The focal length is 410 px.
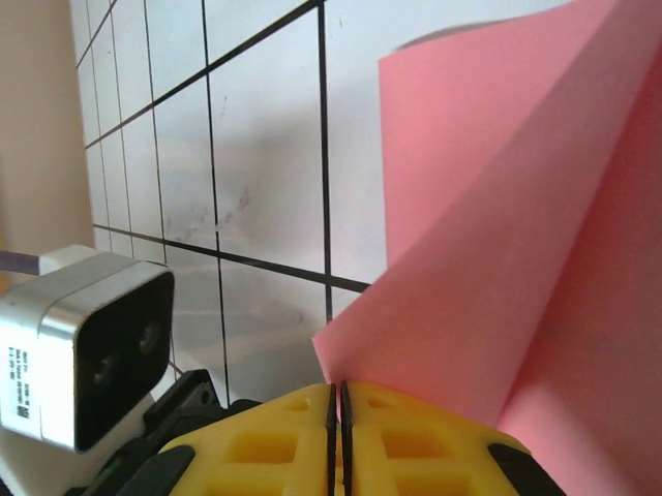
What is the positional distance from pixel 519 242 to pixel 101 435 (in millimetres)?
122

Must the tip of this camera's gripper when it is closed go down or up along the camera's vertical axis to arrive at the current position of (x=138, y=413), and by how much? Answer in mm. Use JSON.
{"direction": "down", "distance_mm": 27}

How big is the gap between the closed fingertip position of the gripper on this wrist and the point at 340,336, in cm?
1.5

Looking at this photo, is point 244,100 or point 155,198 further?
point 155,198

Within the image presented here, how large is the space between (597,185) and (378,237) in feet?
0.215

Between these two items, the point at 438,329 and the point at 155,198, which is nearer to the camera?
the point at 438,329

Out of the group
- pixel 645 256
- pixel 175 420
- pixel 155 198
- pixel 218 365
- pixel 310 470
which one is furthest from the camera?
pixel 155 198

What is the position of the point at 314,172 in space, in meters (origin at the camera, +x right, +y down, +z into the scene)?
(-0.006, -0.030, 0.155)

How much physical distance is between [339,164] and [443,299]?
7.1 centimetres

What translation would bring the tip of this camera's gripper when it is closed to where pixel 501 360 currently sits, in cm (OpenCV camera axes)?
(3.7, -1.0, 0.0)

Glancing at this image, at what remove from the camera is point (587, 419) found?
0.089 metres

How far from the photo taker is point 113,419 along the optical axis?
0.119 metres

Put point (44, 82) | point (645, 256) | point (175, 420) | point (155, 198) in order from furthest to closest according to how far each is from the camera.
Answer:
point (44, 82), point (155, 198), point (175, 420), point (645, 256)

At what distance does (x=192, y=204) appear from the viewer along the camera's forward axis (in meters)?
0.255

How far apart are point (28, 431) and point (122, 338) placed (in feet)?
0.115

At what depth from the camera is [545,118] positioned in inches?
3.24

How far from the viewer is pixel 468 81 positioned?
100 mm

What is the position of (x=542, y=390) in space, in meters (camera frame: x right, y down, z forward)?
(0.050, 0.033, 0.096)

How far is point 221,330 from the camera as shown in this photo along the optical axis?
241mm

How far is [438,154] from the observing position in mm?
109

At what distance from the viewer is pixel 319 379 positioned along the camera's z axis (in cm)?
16.7

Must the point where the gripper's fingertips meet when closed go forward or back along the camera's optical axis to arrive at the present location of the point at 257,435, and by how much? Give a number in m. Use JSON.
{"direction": "back", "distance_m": 0.023}

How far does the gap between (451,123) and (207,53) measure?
0.539 feet

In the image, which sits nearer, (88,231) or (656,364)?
(656,364)

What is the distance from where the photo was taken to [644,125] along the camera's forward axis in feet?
0.243

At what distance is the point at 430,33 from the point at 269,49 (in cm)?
8.4

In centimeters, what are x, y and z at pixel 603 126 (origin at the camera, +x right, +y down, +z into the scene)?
(5.1, -2.4, 7.6)
